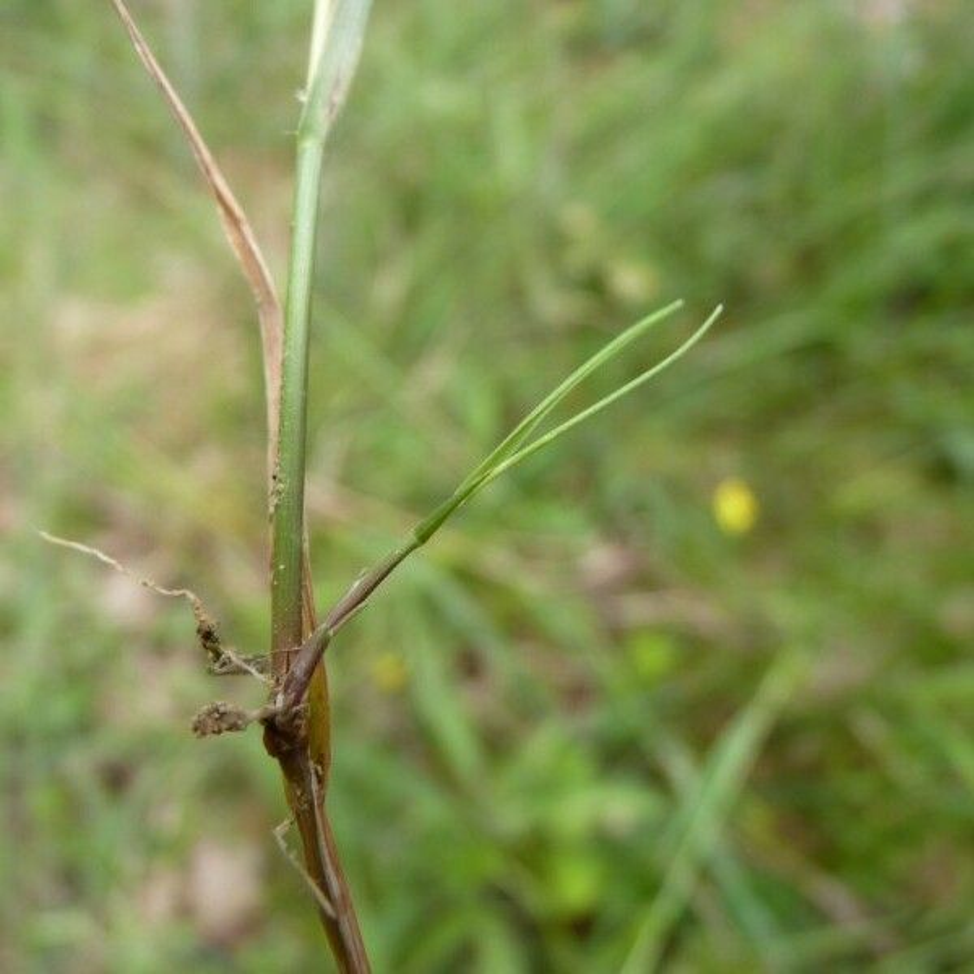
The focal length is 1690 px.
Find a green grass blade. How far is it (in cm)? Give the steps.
Position in the image: (596, 406)
Opposite edges: (473, 491), (723, 309)
Apparent size = sqrt((723 - 473)**2 + (491 - 309)**2) = 309 px
True size ~ 2.2 cm
Distance from the camera = focal length * true size / apparent size = 1690 * 2.2 / 309 = 12.0 cm
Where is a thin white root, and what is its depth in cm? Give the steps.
Position in the image: (187, 594)
Opposite edges: (38, 531), (271, 680)
Apparent size = sqrt((271 - 38)**2 + (680 - 531)**2) = 277 px
True size ~ 2.1 cm
Distance from the camera = focal length * true size / apparent size = 1690 * 2.1 / 277 = 12.8 cm
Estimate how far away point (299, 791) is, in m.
0.124
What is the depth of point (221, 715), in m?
0.128
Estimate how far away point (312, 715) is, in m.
0.125
